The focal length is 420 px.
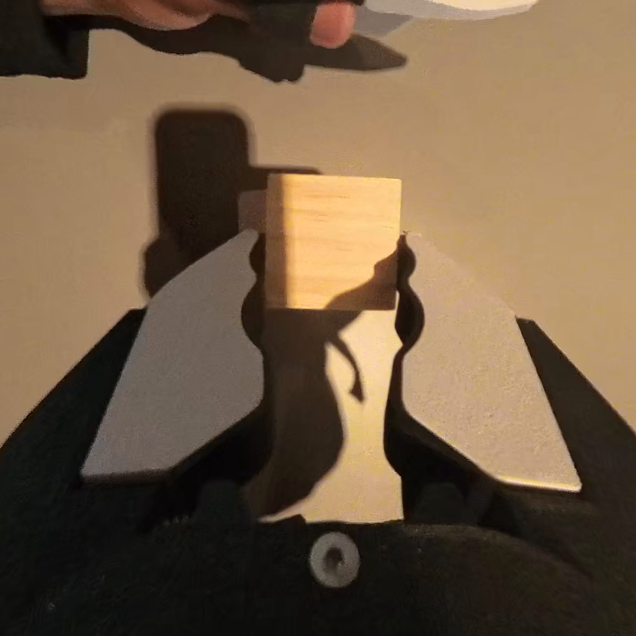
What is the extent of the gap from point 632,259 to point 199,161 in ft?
0.848

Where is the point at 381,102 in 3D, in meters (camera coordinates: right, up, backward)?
(0.036, 0.121, -0.222)

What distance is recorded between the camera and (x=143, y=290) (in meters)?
0.228

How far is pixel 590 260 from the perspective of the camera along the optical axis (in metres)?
0.245

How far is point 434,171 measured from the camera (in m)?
0.230

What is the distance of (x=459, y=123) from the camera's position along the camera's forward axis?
8.95 inches

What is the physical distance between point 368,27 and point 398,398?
15.0cm

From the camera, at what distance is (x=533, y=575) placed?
0.051 meters

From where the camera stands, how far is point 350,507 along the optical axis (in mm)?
254

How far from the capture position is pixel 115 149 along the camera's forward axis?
0.216 meters

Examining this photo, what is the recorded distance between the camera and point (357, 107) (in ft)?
0.728

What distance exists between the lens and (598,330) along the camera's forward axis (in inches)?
9.89

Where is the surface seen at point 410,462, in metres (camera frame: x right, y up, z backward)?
(0.016, -0.024, -0.076)

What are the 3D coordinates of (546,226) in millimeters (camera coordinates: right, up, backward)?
(134, 55, -240)
